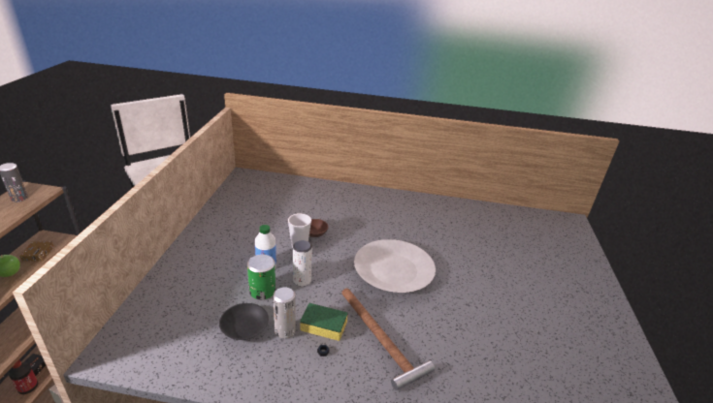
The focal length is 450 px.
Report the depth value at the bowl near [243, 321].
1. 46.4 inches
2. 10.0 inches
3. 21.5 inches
1

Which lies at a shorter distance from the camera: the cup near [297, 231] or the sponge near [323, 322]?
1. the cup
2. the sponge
2

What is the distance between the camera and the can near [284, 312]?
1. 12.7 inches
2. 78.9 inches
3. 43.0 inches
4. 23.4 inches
3

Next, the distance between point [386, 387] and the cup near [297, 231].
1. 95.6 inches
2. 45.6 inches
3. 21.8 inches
3

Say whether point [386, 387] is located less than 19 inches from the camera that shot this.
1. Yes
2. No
2

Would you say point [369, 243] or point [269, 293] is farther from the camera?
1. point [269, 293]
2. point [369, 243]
2

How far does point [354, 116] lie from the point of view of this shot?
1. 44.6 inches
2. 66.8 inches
2

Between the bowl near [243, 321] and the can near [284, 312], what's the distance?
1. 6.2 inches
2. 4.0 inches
1

